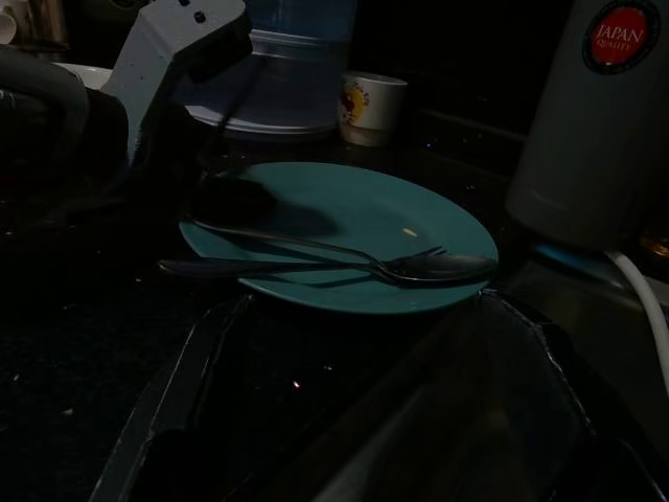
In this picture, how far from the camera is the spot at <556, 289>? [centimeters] 36.9cm
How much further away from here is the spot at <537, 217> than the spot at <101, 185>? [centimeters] 12.2cm
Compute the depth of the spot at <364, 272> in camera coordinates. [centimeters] 25.8cm
